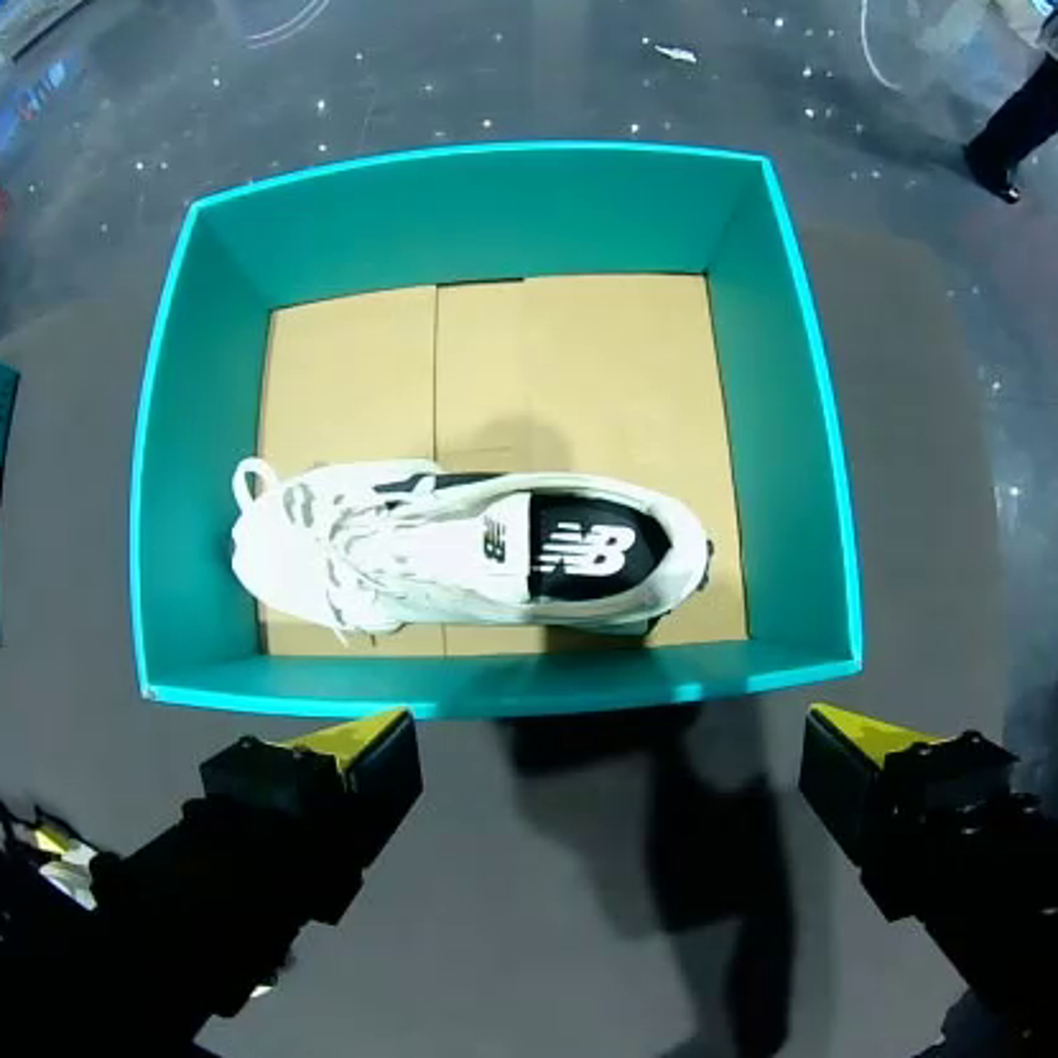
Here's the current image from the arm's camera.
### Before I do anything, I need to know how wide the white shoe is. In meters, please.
0.076

